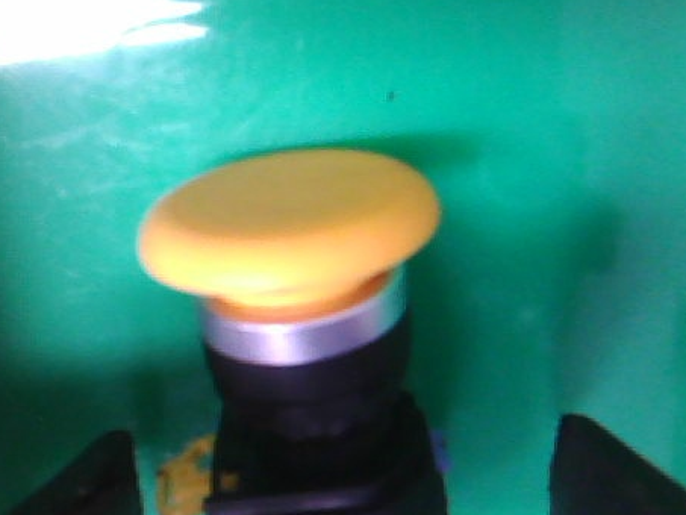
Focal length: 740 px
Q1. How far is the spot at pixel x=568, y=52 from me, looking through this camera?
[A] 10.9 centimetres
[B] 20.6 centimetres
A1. [A]

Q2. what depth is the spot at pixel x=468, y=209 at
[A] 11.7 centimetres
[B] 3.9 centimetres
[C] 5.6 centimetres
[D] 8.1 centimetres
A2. [A]

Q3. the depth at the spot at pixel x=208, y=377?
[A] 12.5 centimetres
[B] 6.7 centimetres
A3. [A]

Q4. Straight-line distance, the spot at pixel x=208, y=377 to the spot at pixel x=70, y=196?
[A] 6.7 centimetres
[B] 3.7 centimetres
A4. [B]

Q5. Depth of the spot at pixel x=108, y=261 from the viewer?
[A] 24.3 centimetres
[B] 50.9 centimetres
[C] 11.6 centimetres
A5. [C]

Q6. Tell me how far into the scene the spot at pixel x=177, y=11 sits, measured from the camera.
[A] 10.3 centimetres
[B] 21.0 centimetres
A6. [A]

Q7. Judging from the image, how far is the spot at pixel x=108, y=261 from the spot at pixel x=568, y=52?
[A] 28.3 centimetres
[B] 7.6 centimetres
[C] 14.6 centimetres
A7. [B]

